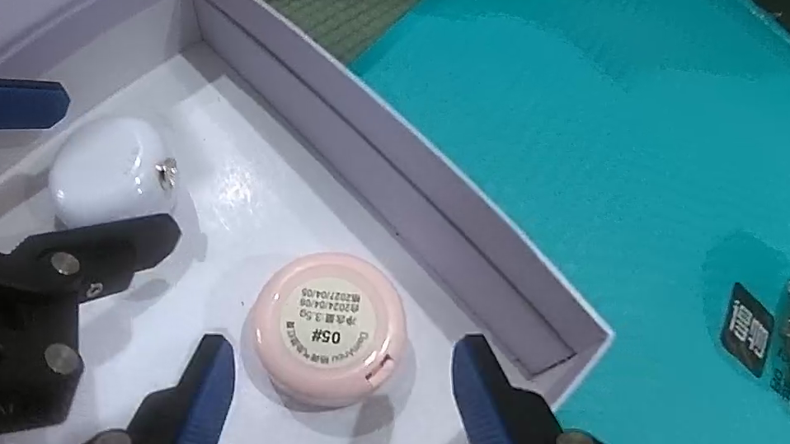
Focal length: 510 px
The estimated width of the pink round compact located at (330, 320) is 5 centimeters.
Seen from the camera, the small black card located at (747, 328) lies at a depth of 19 centimeters.
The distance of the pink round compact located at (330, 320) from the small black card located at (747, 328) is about 21 centimeters.
